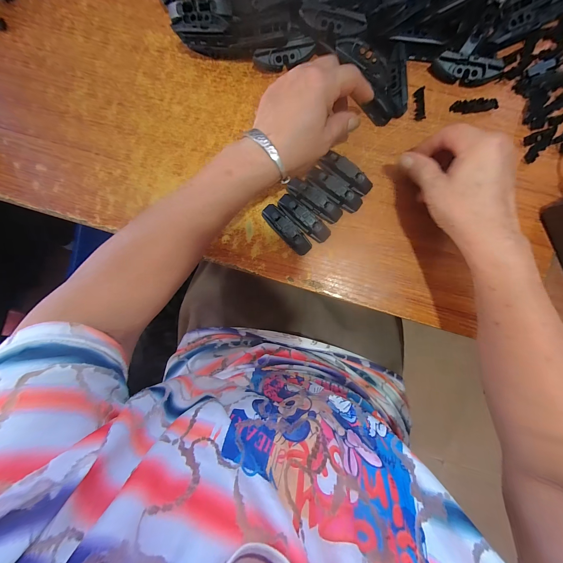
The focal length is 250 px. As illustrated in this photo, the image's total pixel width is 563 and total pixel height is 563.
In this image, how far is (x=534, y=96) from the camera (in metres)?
0.28

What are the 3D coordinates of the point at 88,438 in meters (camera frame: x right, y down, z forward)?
(-0.119, 0.097, 0.152)

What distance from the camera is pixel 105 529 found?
0.13 meters

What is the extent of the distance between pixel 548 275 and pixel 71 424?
47.6cm

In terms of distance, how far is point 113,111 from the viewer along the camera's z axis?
0.32 metres

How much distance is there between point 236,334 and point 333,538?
268 mm

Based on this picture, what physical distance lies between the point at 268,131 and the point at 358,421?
0.29 metres

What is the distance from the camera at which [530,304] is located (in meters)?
0.20

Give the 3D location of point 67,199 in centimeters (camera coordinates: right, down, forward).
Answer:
(-27.5, -10.6, 31.8)

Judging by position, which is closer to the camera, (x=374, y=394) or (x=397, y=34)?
(x=397, y=34)

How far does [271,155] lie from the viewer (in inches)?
8.61

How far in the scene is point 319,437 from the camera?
20.8cm

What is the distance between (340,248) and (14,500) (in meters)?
0.31

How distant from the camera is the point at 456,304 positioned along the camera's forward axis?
0.978ft

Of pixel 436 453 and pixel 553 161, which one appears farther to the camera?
pixel 436 453

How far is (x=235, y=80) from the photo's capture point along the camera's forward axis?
0.31 metres

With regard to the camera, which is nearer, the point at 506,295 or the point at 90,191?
the point at 506,295

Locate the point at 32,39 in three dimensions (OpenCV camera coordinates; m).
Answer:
(-0.323, -0.312, 0.320)

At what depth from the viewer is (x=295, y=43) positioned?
0.28 metres

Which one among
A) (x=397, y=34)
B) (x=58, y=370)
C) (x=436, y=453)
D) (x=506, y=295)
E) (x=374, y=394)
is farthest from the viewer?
(x=436, y=453)

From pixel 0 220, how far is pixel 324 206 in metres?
0.86

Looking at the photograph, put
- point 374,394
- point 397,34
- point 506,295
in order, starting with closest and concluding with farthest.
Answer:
point 506,295, point 397,34, point 374,394

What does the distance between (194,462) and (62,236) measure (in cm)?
100.3
